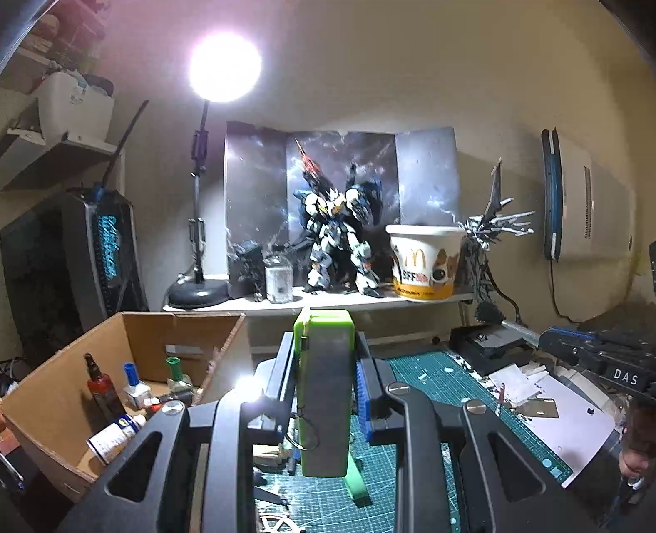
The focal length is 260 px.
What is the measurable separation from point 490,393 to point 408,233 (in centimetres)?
35.1

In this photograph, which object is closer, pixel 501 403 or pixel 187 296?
pixel 501 403

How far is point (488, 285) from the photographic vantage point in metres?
0.518

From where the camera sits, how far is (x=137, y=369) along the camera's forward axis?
0.391 m

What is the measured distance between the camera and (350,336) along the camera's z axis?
0.103 meters

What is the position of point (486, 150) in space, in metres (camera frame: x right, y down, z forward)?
(0.509, -0.377, 0.655)

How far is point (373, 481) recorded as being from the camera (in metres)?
0.231

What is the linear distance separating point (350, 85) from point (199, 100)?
1.332 ft

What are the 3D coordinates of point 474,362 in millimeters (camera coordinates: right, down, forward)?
(317, 203, 462)

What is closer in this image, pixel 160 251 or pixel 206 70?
pixel 206 70

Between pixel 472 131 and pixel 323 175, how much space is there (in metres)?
0.511

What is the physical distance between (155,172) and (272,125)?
329mm

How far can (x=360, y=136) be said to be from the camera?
0.602 m

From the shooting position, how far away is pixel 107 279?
368 millimetres

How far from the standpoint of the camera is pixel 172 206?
1.819 ft

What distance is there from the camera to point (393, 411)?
71mm

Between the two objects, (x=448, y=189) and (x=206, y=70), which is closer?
(x=206, y=70)
